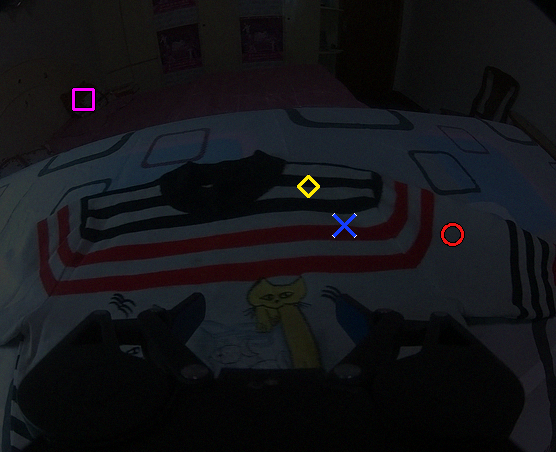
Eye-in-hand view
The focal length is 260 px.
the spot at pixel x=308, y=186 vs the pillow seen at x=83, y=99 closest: The spot at pixel x=308, y=186.
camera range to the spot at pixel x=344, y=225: 25.0 centimeters.
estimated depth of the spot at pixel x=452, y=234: 24.6 centimeters.
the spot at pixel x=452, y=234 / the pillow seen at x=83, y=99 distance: 207.3 centimeters.
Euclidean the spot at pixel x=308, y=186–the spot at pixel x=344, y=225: 6.9 centimeters.
